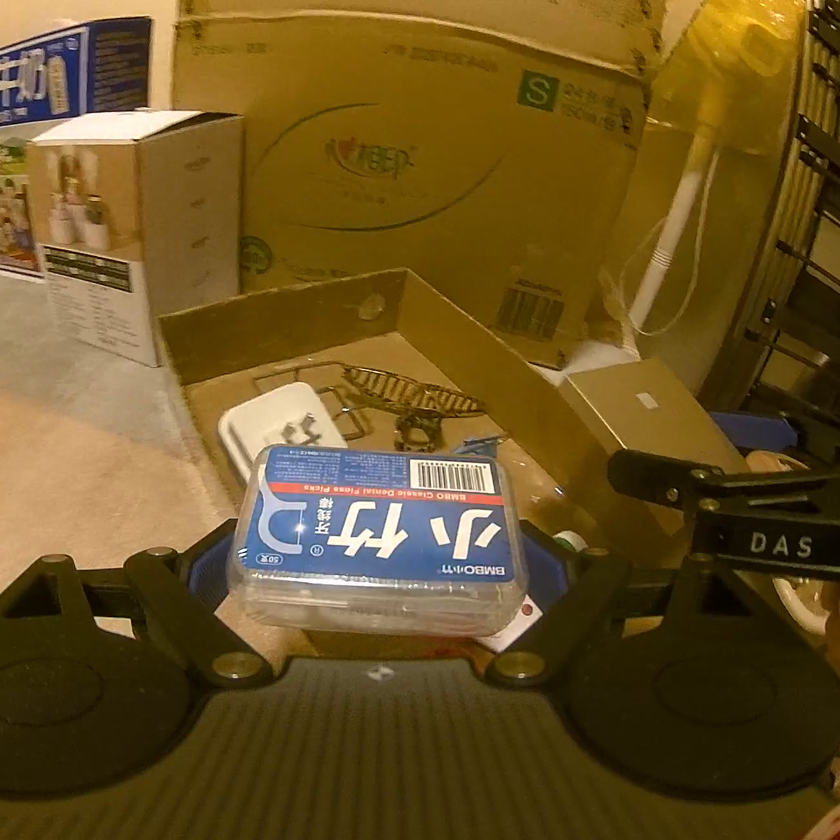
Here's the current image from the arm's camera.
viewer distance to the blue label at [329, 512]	0.127 meters.
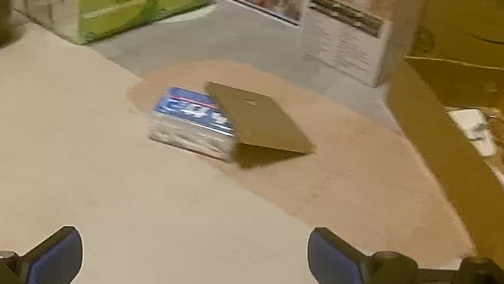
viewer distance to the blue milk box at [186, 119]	0.367 meters.
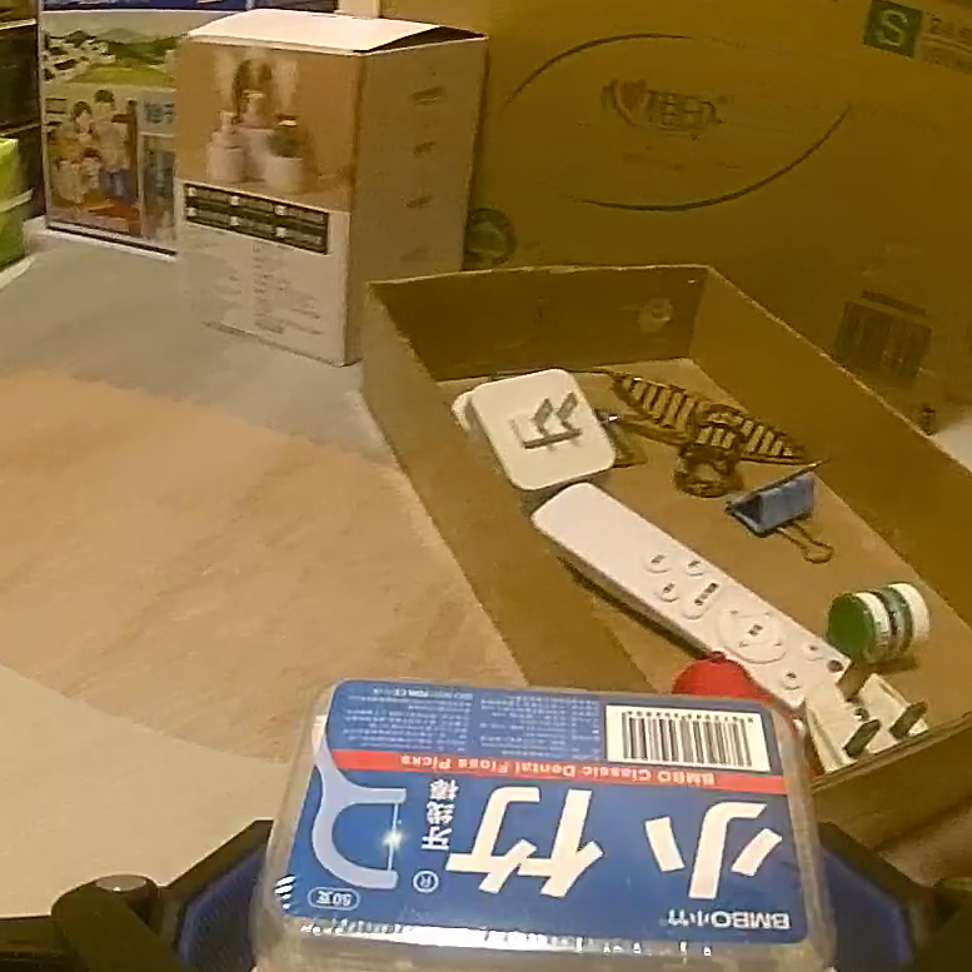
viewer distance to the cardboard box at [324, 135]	0.422 meters.
